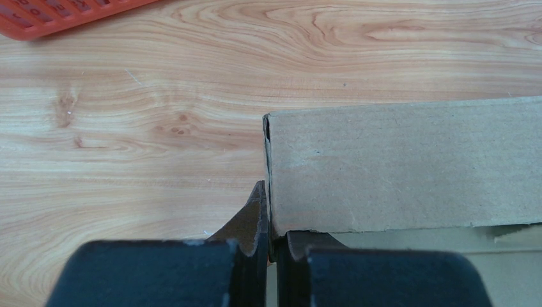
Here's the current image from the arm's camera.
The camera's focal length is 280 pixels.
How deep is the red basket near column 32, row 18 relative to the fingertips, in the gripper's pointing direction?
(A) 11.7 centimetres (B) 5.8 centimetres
A
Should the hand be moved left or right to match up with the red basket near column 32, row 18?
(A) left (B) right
A
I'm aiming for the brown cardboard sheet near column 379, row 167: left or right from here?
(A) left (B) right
B
